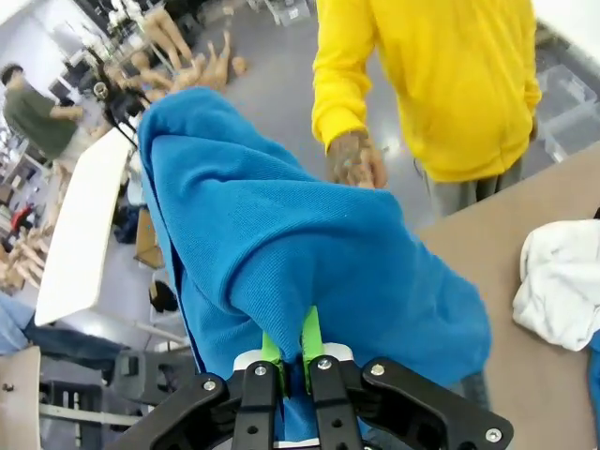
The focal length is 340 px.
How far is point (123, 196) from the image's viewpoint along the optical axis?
2.938 metres

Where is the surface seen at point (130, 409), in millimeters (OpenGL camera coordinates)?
(-1136, -1229, -1864)

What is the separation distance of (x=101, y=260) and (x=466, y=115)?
135.2 centimetres

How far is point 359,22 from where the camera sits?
1.786 ft

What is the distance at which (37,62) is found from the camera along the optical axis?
13.066ft

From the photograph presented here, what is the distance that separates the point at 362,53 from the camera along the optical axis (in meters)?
0.585

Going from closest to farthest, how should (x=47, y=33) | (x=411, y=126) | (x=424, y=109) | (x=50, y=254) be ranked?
(x=424, y=109)
(x=411, y=126)
(x=50, y=254)
(x=47, y=33)

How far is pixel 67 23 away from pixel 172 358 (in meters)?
5.398

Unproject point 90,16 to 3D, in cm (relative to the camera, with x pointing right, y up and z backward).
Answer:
(-314.8, 318.4, -370.1)

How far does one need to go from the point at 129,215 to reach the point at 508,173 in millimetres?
2795

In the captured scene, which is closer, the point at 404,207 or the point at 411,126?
the point at 411,126

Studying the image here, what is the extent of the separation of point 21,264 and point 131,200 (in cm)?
204.5

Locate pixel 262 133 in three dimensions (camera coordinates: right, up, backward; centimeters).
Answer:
(-27.4, 71.2, -250.6)

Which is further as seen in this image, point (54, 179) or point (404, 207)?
point (54, 179)

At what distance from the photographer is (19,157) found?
3.947m

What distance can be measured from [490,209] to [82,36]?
19.901 feet

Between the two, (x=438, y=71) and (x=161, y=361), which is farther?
(x=161, y=361)

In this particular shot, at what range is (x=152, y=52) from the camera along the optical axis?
3.418 metres

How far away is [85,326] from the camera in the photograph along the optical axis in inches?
99.54

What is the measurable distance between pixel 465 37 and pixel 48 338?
89.91 inches

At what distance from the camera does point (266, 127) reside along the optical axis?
2525 millimetres

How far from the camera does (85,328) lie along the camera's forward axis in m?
2.513

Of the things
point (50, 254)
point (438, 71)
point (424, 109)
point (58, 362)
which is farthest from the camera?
point (58, 362)
